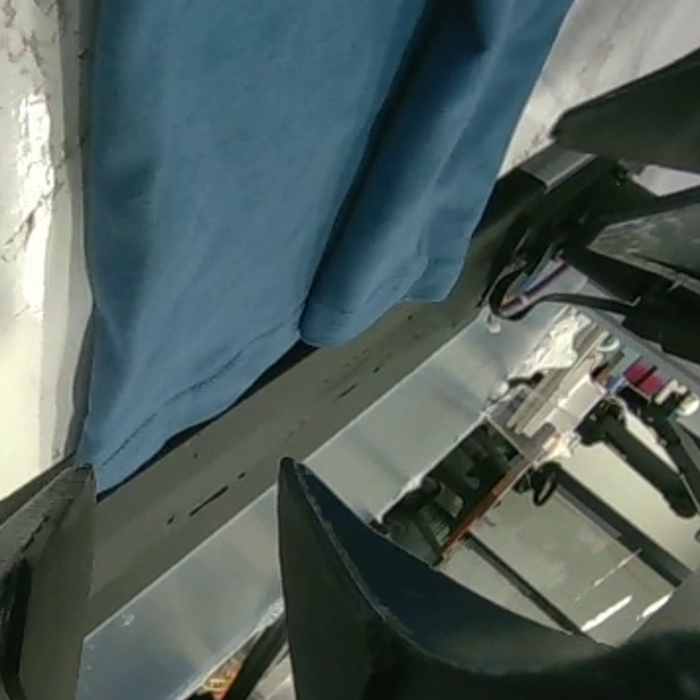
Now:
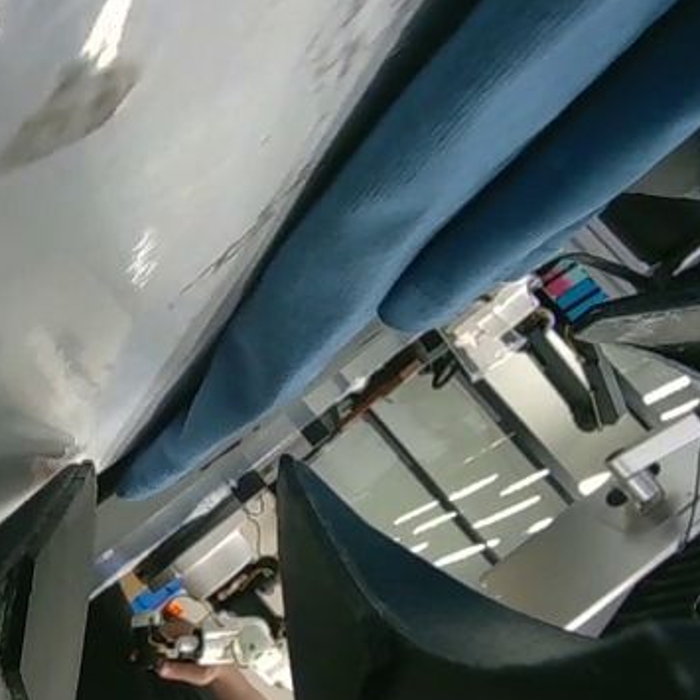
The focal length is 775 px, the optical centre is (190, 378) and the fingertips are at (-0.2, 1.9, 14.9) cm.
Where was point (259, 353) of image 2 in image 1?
[109, 314]
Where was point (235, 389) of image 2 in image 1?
[114, 352]
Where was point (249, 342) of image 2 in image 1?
[106, 304]
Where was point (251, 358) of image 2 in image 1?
[107, 320]
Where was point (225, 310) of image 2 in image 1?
[79, 277]
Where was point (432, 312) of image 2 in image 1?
[339, 321]
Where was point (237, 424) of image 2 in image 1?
[130, 388]
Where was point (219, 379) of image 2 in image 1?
[103, 348]
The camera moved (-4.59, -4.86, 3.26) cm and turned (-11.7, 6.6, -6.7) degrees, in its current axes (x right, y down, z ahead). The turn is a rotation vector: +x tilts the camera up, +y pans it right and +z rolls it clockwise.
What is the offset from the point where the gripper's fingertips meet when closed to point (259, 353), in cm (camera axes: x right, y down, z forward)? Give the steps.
Same point in image 1: (109, 314)
Lens distortion: small
With the camera's turn undone = (109, 314) rotated by (11.7, -6.6, 6.7) degrees = (30, 132)
Parallax in x = 30 − 259 = -229 px
Pixels from centre = 30 − 190 = -160 px
Depth = (focal length × move right − pixels from centre × move ahead) / parallax = (775 × (-4.59) − (-160) × 3.26) / (-229) = (-3557.25 − (-521.6)) / (-229) = -3035.65 / (-229) = 13.3 cm
Right of the camera = (x − centre x) × depth / focal length = (259 − 190) × 13.3 / 775 = 1.2 cm
Down from the camera = (y − centre y) × depth / focal length = (353 − 378) × 13.3 / 775 = -0.4 cm
From the fingertips = (right, down, depth) − fingertips = (1.2, -0.4, 13.3) − (-0.2, 1.9, 14.9) = (1.4, -2.3, -1.6) cm
Between the fingers? no
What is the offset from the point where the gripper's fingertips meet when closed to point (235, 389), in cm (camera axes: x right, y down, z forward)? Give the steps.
Same point in image 1: (114, 352)
Lens distortion: small
With the camera's turn undone = (114, 352) rotated by (11.7, -6.6, 6.7) degrees = (32, 174)
Parallax in y = 174 − 389 = -215 px
Pixels from centre = 174 − 378 = -204 px
Depth = (focal length × move down − pixels from centre × move ahead) / parallax = (775 × (-4.86) − (-204) × 3.26) / (-215) = (-3766.5 − (-665.04)) / (-215) = -3101.46 / (-215) = 14.4 cm
Right of the camera = (x − centre x) × depth / focal length = (235 − 190) × 14.4 / 775 = 0.8 cm
Down from the camera = (y − centre y) × depth / focal length = (389 − 378) × 14.4 / 775 = 0.2 cm
From the fingertips = (right, down, depth) − fingertips = (0.8, 0.2, 14.4) − (-0.2, 1.9, 14.9) = (1.0, -1.7, -0.5) cm
Between the fingers? maybe
